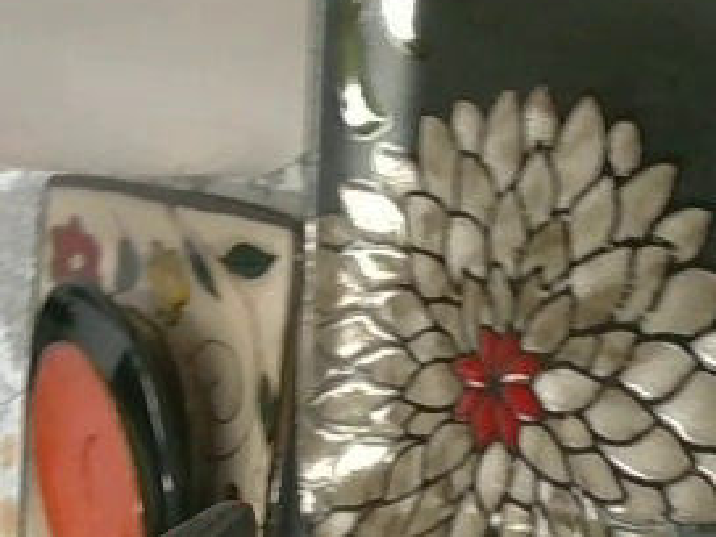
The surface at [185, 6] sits 30.7 centimetres from the camera.
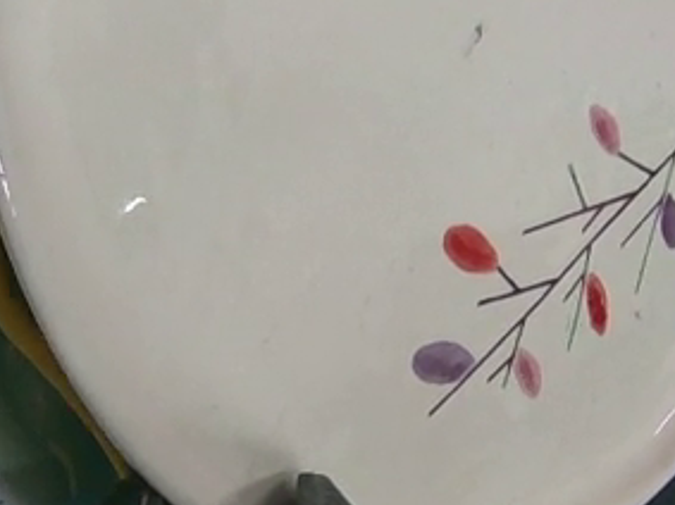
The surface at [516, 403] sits 17.7 centimetres from the camera.
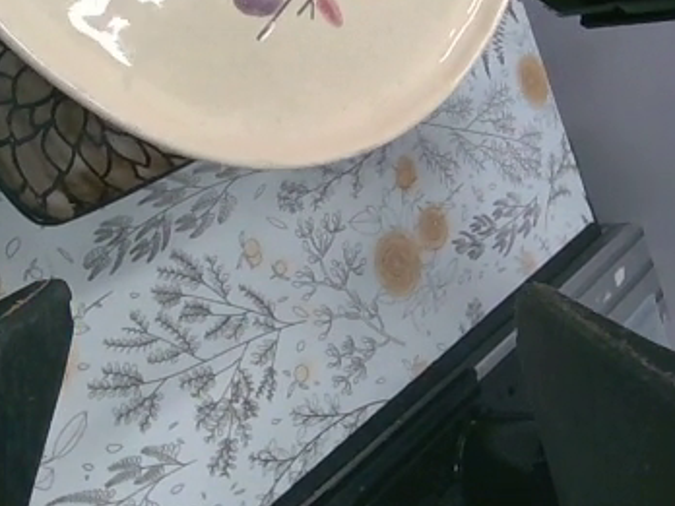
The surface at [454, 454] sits 46.0 centimetres from the camera.
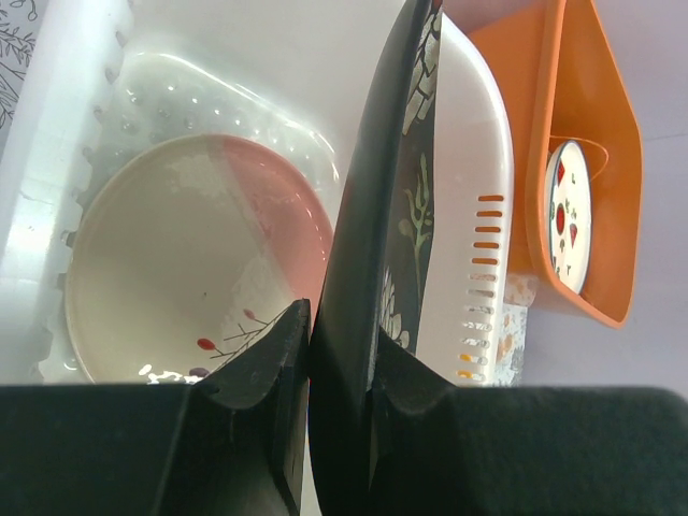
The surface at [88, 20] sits 11.2 centimetres from the camera.
